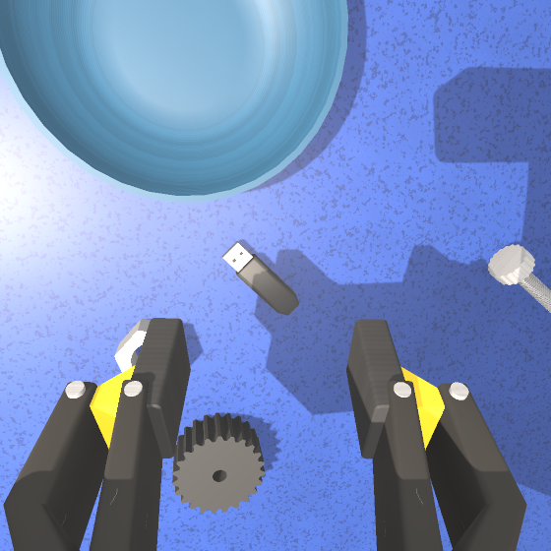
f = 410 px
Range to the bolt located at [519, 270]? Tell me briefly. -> Somewhere near 24.1 cm.
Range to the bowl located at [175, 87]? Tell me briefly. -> Somewhere near 19.6 cm.
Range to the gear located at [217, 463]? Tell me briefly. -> Somewhere near 23.5 cm.
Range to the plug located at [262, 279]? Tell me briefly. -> Somewhere near 22.4 cm.
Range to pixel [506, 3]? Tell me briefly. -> Somewhere near 22.1 cm.
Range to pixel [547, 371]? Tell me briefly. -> Somewhere near 29.8 cm.
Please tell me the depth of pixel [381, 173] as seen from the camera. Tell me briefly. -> Depth: 23.2 cm.
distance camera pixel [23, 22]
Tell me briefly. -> 16.4 cm from the camera.
